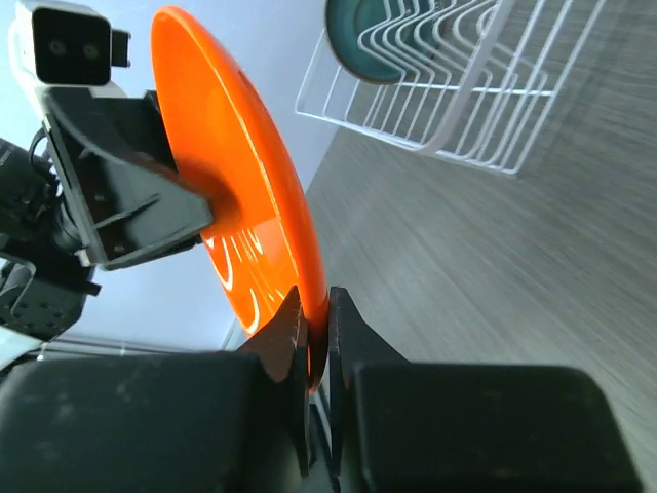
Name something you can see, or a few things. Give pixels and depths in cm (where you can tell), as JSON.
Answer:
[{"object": "orange plate", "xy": [235, 205], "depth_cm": 19.9}, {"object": "dark teal plate", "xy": [352, 58], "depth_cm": 47.0}, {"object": "white wire dish rack", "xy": [461, 92]}]

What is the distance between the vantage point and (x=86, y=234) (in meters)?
0.225

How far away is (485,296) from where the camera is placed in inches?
12.91

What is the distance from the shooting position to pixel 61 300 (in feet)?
1.012

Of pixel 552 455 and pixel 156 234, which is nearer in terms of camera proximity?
pixel 552 455

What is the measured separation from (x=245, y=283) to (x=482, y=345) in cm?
20.6

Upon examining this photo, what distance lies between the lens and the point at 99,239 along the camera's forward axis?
0.215m

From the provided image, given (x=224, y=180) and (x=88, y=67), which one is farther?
(x=88, y=67)

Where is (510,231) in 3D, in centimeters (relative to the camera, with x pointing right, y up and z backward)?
(14.5, 1.2, -32.1)

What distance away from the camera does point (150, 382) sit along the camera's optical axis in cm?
3.3

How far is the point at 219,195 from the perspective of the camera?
0.204 m

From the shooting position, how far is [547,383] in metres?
0.033

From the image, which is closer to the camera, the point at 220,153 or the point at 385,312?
the point at 220,153

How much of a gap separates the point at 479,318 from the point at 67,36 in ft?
1.126

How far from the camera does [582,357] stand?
25.2 cm

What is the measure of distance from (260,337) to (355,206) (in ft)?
1.510

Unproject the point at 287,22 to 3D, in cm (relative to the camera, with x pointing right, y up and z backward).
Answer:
(-6.1, 32.2, -57.4)

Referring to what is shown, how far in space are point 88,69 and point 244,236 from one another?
0.157 metres
